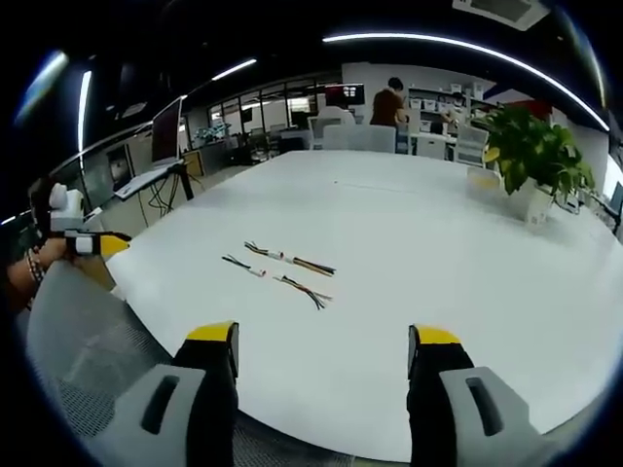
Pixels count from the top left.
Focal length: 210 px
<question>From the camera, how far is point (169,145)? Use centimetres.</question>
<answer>It's roughly 56.4 centimeters from the lens.</answer>
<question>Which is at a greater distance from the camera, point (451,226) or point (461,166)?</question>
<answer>The farther one is point (461,166).</answer>
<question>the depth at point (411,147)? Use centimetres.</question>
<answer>255.7 centimeters from the camera.</answer>
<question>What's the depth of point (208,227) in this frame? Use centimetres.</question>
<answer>Point (208,227) sits about 44.9 centimeters away.</answer>
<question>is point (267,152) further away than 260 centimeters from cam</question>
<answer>yes</answer>
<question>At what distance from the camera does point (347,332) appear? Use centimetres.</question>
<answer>Its depth is about 20.8 centimeters.</answer>
